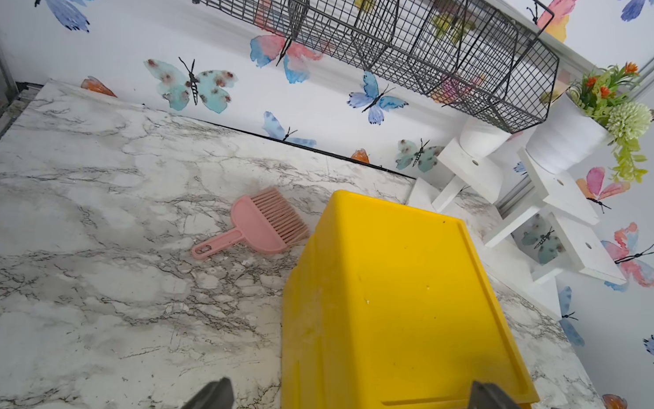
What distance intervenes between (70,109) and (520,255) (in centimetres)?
100.4

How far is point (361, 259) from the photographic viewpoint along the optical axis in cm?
26.3

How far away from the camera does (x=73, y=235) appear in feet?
1.32

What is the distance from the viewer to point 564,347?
62.7 cm

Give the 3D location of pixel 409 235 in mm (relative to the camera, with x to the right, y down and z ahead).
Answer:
(90, 32, 310)

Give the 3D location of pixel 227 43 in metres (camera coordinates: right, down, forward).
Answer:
(-0.173, -0.263, 0.556)

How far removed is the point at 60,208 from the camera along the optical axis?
1.377ft

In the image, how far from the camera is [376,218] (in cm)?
30.5

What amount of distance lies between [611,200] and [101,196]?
105.0 centimetres

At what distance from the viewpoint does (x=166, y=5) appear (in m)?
0.51

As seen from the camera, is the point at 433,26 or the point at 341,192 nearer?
the point at 341,192

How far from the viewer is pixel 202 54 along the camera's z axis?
0.56 m

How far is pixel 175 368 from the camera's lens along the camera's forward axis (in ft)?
1.15

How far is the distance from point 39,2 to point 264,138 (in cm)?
36.4

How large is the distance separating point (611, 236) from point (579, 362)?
0.30 m

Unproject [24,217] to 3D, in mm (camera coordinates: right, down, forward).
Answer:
(-374, 17, 397)

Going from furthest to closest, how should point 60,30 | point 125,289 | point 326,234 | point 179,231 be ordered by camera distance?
point 60,30
point 179,231
point 125,289
point 326,234

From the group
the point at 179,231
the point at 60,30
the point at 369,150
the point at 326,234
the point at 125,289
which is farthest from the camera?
the point at 369,150

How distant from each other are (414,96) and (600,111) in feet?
1.12

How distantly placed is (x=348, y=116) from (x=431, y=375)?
56.7cm

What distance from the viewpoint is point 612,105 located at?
518mm

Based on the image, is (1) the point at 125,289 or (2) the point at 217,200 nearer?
(1) the point at 125,289

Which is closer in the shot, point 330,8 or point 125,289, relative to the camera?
point 125,289
